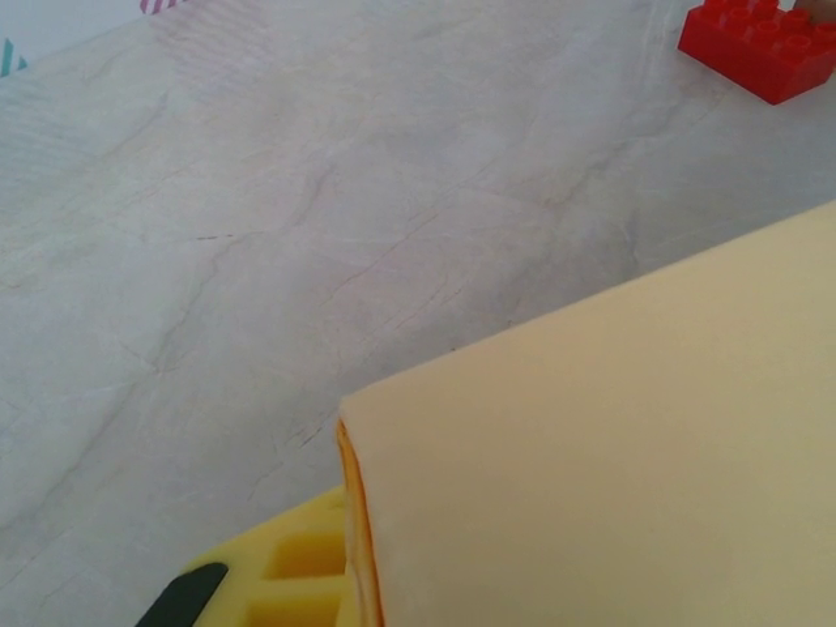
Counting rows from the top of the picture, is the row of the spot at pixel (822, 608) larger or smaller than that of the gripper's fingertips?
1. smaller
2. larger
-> 2
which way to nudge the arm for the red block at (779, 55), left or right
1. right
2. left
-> 1
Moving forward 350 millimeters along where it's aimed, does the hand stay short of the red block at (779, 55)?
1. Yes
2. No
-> 2
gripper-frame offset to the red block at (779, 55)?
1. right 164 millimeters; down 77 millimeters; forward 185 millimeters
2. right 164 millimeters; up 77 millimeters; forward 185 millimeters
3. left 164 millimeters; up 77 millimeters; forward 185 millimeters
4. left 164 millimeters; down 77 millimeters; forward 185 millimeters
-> 2
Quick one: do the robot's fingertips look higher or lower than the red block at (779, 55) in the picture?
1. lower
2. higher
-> 1
